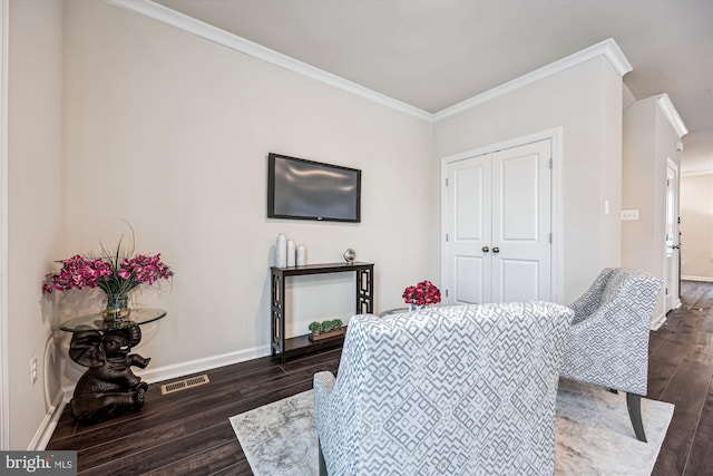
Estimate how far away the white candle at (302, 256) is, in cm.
281.8
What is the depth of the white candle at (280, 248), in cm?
271.7
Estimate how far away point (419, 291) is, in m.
2.107
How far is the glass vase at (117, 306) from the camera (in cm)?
187.3
